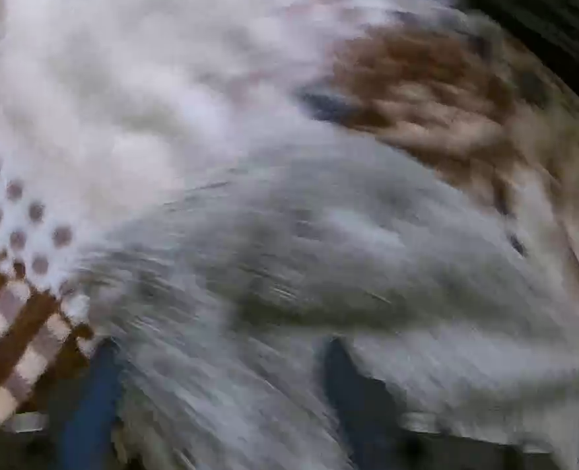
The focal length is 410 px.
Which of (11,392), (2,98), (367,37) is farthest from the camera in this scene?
(367,37)

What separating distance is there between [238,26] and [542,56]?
26.8 centimetres

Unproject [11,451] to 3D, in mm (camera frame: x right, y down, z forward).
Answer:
(-51, 43, 56)

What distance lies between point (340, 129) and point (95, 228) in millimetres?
149

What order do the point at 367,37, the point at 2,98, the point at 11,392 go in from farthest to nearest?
the point at 367,37, the point at 2,98, the point at 11,392

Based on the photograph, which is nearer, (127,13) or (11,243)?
(11,243)

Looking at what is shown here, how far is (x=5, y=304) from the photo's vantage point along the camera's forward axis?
0.548 ft

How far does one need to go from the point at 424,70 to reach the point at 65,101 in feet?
0.780

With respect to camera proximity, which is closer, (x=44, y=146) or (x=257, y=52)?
(x=44, y=146)

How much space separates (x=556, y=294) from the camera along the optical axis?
24.3 cm

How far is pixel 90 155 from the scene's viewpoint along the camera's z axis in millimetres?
197

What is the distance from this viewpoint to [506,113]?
10.67 inches

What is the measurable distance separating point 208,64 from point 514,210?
223 mm

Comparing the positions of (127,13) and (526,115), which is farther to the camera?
(526,115)

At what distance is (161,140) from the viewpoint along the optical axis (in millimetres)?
210

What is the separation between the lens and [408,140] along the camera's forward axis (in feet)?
0.797

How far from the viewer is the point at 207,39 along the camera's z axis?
230 mm

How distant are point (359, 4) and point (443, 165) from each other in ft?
0.438

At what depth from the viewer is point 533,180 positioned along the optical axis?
261mm

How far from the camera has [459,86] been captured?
10.44 inches

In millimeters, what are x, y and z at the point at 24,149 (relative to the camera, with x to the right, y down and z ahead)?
(-146, -49, 188)

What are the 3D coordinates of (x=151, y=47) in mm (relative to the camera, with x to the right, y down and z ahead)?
(-82, -117, 221)

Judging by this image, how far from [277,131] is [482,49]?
202 mm
